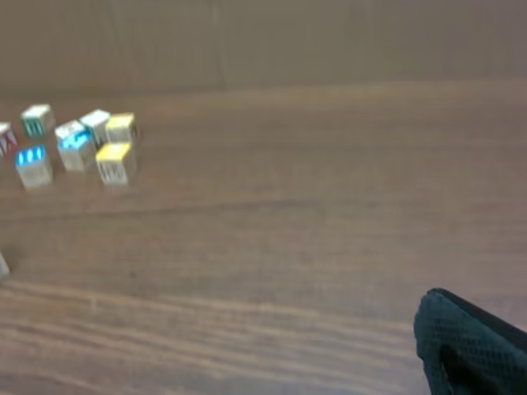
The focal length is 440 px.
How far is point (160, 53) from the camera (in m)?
0.656
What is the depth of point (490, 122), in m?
0.446
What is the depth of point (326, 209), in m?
0.372
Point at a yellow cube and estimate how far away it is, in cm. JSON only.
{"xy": [116, 156], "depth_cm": 45.2}
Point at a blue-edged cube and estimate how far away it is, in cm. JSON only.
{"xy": [32, 163], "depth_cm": 47.6}
